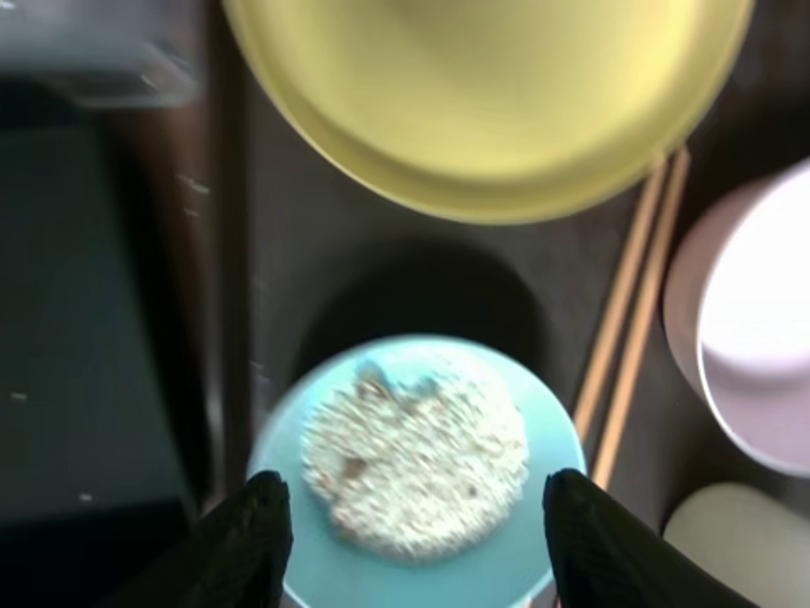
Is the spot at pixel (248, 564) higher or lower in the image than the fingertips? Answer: lower
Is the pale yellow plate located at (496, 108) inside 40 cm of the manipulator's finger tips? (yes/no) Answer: yes
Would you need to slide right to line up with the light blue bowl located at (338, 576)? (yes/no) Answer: no
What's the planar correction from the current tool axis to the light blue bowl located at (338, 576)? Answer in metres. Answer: left 0.029 and down 0.120
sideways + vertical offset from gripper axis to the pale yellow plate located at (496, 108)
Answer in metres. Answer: right 0.033 and up 0.047
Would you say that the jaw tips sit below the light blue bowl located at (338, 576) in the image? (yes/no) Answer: no
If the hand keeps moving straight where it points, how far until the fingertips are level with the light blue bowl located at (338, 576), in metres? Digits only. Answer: 0.077
